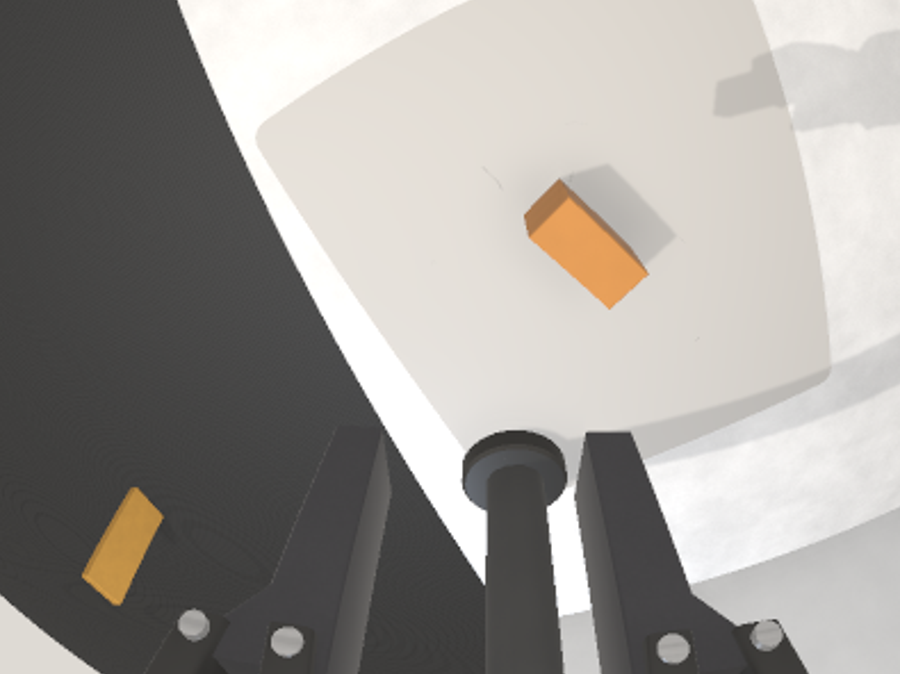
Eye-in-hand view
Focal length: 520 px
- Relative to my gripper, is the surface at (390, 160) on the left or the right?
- The answer is left.
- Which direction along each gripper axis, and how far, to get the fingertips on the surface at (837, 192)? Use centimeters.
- 25.5 centimetres to the right, 2.0 centimetres up and 24.4 centimetres forward from the fingertips.
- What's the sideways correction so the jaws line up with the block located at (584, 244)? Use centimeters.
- 5.4 centimetres to the right or so.
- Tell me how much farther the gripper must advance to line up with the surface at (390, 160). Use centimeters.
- 23.9 centimetres along the approach axis.
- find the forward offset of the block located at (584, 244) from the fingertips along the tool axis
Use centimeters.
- 19.5 centimetres or so.
